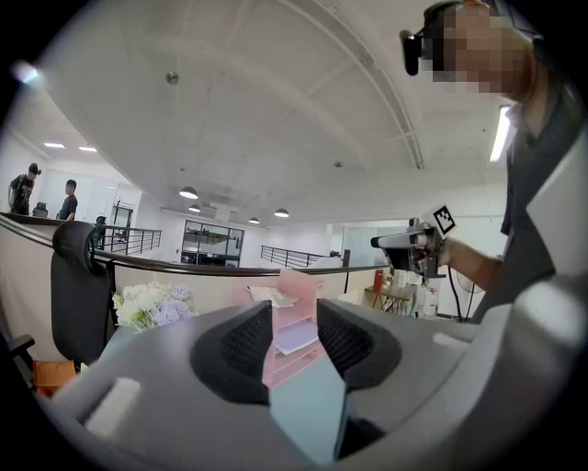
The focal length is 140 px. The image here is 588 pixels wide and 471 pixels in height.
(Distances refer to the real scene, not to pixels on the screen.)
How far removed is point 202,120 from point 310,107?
225.7 cm

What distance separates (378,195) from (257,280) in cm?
400.6

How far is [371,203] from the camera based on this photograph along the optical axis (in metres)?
3.661

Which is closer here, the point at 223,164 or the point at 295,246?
the point at 223,164

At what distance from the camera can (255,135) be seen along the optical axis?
9.144 ft

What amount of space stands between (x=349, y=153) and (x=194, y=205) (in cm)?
617.1

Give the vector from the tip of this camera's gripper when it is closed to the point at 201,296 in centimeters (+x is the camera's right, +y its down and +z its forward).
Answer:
(-49.5, 27.2, 48.4)

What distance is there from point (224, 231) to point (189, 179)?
3154mm

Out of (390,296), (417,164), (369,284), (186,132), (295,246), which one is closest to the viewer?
(390,296)

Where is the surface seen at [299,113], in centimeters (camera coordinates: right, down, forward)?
(7.4, -237.5, 221.9)

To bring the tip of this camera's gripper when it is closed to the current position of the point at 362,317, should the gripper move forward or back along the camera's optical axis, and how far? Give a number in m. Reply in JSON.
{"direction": "back", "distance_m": 0.049}

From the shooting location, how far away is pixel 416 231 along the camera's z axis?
0.234m

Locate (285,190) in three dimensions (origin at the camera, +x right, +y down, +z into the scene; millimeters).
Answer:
(-435, -1705, 5336)

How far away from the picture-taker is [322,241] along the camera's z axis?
530.1 cm

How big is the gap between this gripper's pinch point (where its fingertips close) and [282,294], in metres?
0.488

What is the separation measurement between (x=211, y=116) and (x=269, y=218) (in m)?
5.178

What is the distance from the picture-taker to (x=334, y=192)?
4.551 metres

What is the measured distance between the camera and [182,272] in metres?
0.551

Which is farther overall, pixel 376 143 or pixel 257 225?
pixel 257 225

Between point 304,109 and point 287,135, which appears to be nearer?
point 304,109

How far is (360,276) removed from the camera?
64.86 inches

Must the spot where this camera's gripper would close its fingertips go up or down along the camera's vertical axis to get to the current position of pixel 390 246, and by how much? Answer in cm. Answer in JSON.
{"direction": "up", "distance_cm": 2.8}

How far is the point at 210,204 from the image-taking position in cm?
555.0

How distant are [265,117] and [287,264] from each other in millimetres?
5438

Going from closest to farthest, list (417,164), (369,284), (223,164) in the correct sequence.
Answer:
(369,284) → (417,164) → (223,164)

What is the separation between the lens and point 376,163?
3.290 metres

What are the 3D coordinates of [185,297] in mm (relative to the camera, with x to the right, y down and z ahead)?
(-265, 153, 260)
